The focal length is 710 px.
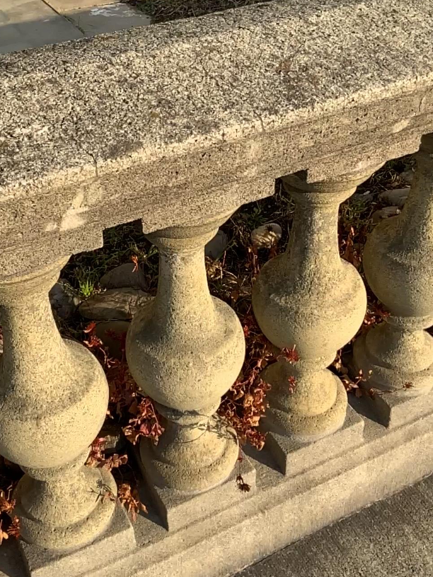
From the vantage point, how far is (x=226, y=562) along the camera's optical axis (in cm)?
146

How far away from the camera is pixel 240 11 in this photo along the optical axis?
980 mm

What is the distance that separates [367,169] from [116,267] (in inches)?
33.5

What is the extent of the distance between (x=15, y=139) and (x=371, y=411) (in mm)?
1028

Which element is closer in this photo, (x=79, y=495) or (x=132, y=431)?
(x=79, y=495)

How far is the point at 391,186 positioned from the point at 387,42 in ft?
3.79

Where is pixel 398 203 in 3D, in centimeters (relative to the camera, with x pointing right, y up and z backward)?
(49, 23, -196)

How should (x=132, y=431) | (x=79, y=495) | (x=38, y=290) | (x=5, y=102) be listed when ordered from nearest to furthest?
(x=5, y=102) < (x=38, y=290) < (x=79, y=495) < (x=132, y=431)

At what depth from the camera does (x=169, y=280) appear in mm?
1106

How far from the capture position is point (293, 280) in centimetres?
125

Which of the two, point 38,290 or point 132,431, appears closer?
point 38,290

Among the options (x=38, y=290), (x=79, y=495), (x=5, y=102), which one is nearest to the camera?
(x=5, y=102)

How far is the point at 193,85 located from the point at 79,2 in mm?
3171

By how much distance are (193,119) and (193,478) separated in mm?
772

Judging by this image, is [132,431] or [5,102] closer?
[5,102]

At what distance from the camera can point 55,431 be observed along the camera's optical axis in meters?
1.07

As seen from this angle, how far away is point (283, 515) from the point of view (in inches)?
58.3

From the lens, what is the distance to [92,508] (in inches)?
49.9

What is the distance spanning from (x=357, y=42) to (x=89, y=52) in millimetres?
348

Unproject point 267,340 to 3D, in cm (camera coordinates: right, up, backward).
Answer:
(9, -9, -132)

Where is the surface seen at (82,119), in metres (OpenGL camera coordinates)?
(-0.15, 0.18, -0.76)

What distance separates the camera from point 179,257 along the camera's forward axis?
1.08 meters

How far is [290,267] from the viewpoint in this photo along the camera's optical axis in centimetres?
125
